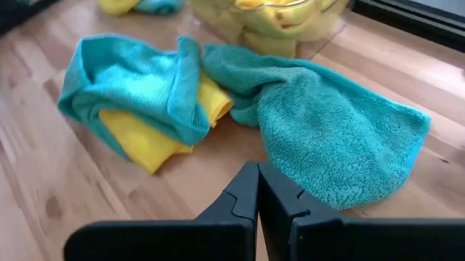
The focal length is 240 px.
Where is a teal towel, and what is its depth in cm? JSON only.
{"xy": [344, 136], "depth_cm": 23.2}
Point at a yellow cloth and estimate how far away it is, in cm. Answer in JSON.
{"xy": [149, 147], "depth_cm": 26.9}
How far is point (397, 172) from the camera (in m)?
0.220
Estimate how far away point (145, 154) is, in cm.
26.8
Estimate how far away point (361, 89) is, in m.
0.266
